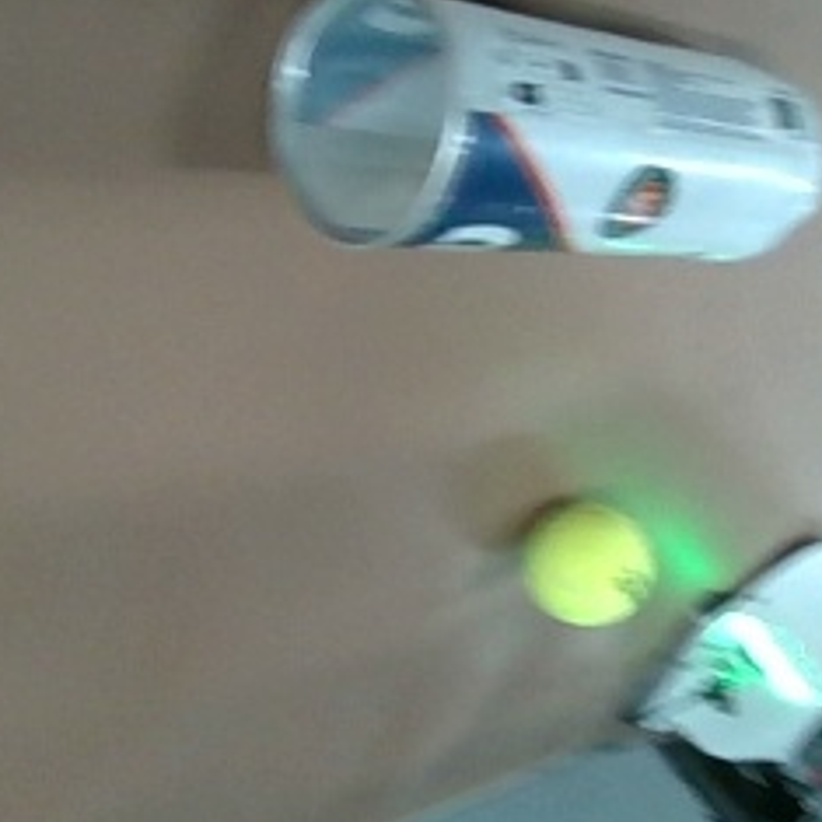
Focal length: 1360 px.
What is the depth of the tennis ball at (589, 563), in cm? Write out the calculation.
Real size ~ 7.0 cm
Edges: (522, 563), (652, 563)
Size in the image = 652 - 522 = 130 px
Distance = focal length * real size / size in the image = 1360 * 7.0 / 130 = 73.2 cm
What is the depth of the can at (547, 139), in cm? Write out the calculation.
Real size ~ 7.1 cm
Edges: (523, 245), (573, 26)
Size in the image = sqrt((573 - 523)**2 + (245 - 26)**2) = 225 px
Distance = focal length * real size / size in the image = 1360 * 7.1 / 225 = 42.9 cm
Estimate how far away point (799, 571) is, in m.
1.035
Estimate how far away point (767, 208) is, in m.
0.520
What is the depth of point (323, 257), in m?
0.482
